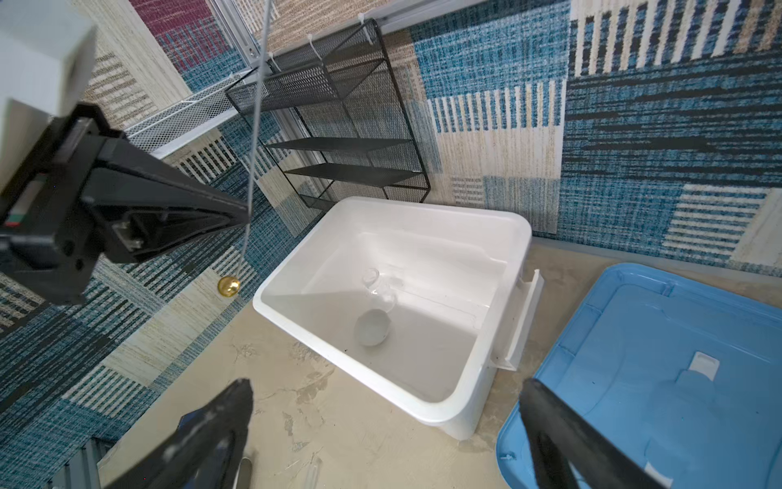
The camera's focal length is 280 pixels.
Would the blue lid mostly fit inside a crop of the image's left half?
no
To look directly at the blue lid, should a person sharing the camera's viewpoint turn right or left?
right
